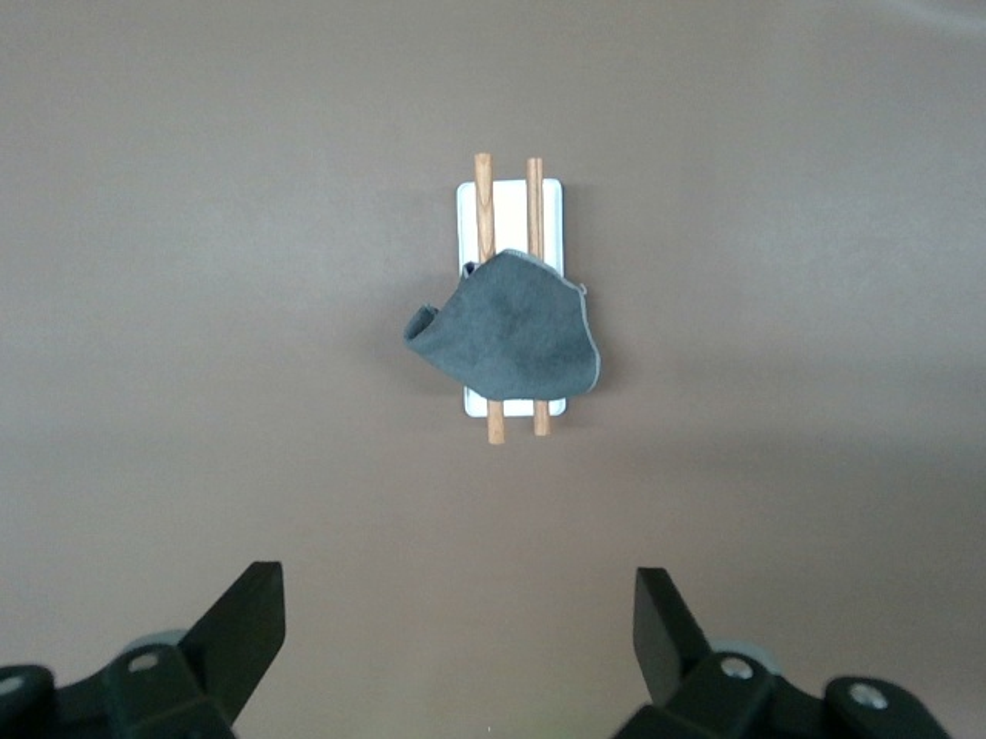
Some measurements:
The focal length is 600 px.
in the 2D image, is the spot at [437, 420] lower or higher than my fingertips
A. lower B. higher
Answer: B. higher
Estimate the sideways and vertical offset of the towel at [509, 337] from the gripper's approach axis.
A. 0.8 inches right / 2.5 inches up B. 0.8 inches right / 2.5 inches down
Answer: A. 0.8 inches right / 2.5 inches up
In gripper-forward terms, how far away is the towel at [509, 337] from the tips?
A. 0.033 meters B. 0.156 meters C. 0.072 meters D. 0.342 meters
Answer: D. 0.342 meters
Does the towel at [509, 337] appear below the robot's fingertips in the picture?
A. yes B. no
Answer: B. no
